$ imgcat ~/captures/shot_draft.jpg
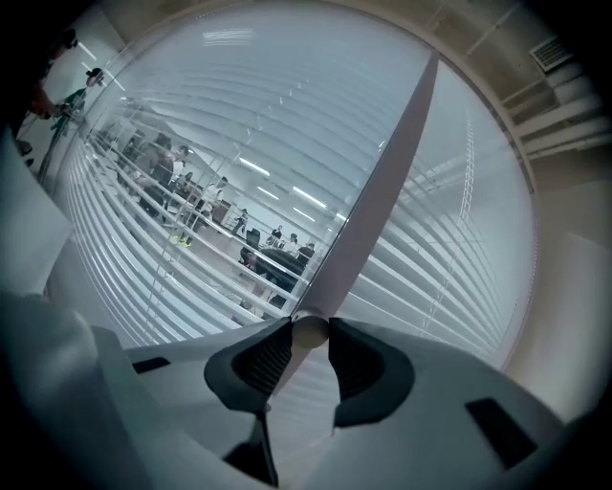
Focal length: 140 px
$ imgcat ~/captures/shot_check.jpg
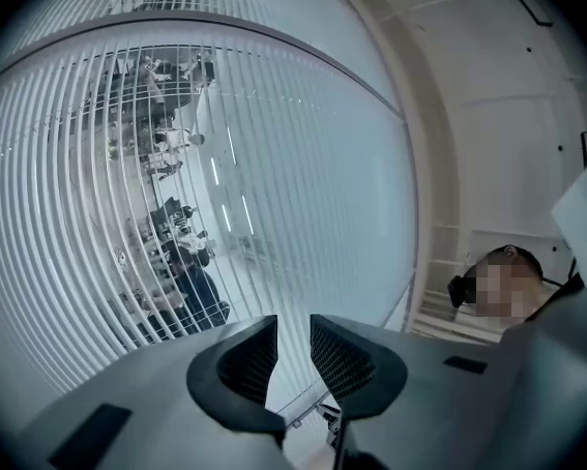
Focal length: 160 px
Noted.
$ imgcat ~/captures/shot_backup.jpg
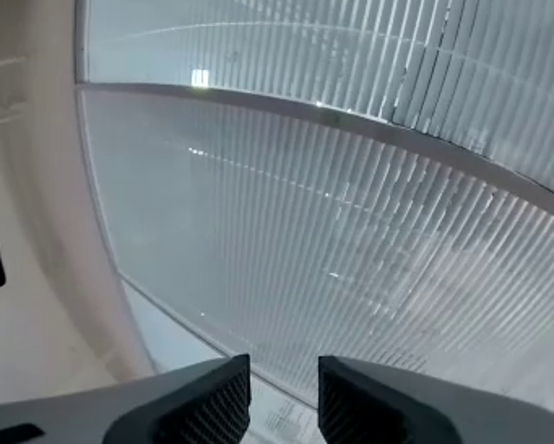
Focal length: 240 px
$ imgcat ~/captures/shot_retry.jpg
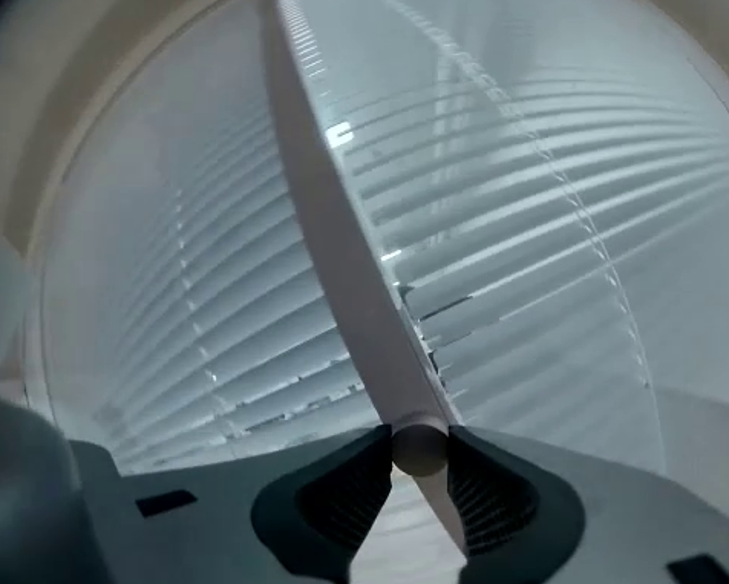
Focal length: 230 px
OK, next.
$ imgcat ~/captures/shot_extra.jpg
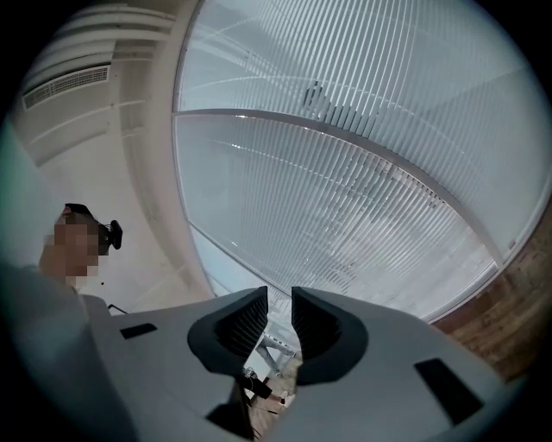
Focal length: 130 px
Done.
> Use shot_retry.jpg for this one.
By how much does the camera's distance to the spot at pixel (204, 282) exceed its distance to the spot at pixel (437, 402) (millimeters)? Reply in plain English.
That's about 71 millimeters.
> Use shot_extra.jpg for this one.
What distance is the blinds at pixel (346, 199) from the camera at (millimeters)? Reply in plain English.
Estimated at 443 millimeters.
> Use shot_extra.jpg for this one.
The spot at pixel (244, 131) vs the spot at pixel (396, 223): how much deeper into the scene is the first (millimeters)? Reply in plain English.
Estimated 131 millimeters.
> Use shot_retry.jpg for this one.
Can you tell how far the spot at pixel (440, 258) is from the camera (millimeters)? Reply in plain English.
It's about 128 millimeters away.
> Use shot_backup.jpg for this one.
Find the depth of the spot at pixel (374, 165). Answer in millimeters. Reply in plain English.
About 435 millimeters from the camera.
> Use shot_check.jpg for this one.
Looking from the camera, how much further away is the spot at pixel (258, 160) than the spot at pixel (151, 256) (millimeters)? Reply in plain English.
83 millimeters farther.
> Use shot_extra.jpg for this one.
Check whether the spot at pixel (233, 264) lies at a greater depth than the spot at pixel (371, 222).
yes
